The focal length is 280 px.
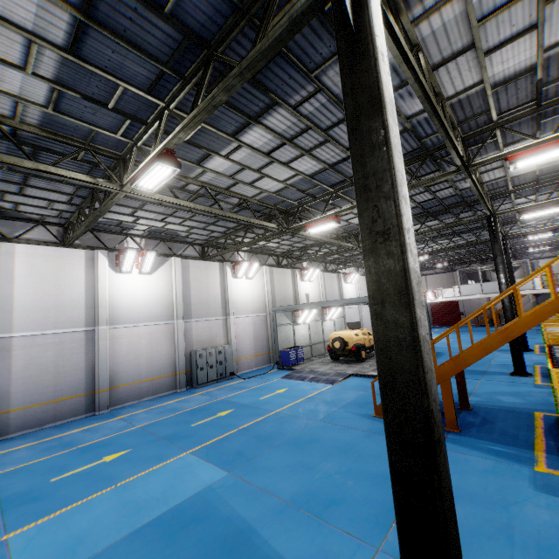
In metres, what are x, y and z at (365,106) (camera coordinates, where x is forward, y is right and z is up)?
(2.97, 0.92, 1.85)

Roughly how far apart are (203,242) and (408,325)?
1762 cm

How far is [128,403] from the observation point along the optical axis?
14430mm

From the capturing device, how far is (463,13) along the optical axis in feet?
17.0

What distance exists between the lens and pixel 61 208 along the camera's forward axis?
465 inches

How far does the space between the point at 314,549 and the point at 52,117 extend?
35.0 feet

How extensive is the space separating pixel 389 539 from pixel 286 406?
751 centimetres

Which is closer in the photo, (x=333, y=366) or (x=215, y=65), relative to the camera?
(x=215, y=65)

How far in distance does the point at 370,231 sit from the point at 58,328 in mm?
15069

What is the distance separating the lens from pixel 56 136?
288 inches

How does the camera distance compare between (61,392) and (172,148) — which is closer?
(172,148)

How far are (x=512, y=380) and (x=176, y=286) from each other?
18073 mm

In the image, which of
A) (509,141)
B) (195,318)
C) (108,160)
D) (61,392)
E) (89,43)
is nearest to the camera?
(89,43)

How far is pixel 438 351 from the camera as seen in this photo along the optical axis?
21.9 meters

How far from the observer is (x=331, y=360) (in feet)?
68.8

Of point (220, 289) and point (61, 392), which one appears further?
point (220, 289)

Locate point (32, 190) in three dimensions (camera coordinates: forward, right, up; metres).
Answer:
(10.18, -8.99, 3.23)

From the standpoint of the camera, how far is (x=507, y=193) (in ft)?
46.5

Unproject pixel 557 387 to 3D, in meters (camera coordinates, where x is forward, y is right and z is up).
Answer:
(6.08, 6.05, -2.35)

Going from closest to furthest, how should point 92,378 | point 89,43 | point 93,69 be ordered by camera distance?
point 89,43, point 93,69, point 92,378

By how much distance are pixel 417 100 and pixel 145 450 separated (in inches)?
513

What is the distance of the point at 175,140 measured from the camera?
624 cm

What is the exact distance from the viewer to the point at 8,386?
11.3m
